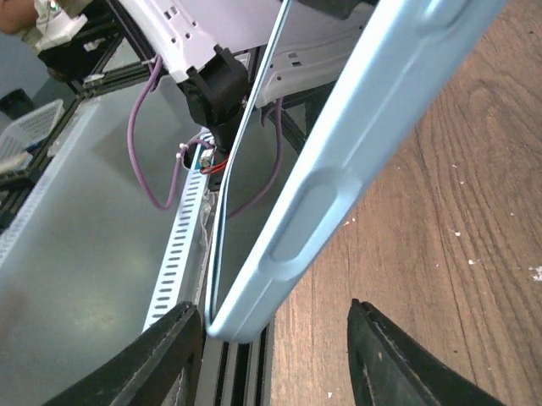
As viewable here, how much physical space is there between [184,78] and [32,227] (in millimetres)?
429

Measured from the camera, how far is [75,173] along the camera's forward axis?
2.165 ft

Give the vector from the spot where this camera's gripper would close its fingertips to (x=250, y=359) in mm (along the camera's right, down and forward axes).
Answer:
(-21, 127, 244)

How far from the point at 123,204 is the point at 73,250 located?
0.345 ft

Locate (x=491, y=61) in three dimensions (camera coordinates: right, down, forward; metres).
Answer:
(0.322, -0.206, 0.474)

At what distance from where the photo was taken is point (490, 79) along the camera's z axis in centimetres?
45.4

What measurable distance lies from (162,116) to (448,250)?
1.907ft

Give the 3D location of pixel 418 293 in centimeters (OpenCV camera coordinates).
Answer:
(14.7, 8.9, 32.2)

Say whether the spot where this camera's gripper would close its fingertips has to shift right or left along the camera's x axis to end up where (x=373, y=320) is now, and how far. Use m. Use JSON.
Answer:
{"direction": "right", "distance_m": 0.022}

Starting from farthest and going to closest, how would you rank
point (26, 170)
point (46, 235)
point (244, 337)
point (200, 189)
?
point (26, 170) → point (46, 235) → point (200, 189) → point (244, 337)

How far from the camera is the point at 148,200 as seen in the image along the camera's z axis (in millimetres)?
537

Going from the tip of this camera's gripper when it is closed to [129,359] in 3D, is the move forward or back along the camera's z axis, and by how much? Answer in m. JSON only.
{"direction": "back", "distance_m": 0.035}

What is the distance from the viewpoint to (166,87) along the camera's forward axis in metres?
0.756

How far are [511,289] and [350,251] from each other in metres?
0.151

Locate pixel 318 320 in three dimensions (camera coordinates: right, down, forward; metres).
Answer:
(0.051, 0.121, 0.339)

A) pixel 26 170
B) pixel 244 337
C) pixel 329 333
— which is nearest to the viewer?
pixel 244 337

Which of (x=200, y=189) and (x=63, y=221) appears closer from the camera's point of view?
(x=200, y=189)

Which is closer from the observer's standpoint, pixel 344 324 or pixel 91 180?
pixel 344 324

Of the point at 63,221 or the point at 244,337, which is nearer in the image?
the point at 244,337

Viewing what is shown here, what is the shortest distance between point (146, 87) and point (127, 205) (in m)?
0.209

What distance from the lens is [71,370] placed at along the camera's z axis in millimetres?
396

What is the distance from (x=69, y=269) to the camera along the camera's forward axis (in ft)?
1.647

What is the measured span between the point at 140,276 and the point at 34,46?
1.288 metres

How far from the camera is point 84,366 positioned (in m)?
0.393

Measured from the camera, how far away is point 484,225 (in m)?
0.340

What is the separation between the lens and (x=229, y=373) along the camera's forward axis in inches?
13.16

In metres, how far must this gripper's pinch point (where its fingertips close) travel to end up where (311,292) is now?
0.275
